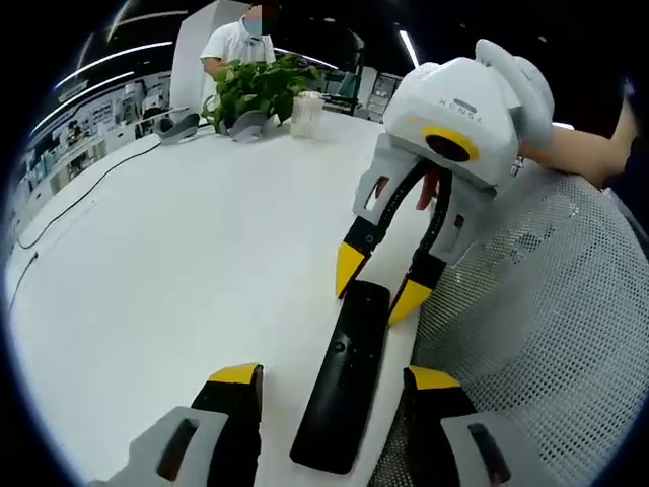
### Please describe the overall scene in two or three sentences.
A gripper with yellow-tipped fingers reaches towards a black remote control lying on a white table, while the yellow-tipped jaws of the camera's own gripper are visible at the bottom of the view. A grey mesh surface is on the right, and a green plant stands towards the far end of the table. A person in a white top is in the background of an indoor room with bright strip lights on the ceiling.

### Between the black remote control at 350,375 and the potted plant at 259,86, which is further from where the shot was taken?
potted plant

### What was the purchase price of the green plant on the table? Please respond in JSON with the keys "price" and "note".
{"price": null, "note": "The purchase price of the plant cannot be determined from the photo."}

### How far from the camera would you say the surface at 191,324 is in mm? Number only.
136

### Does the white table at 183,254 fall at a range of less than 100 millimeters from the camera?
Nope.

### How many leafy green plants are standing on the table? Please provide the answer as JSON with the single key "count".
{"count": 1}

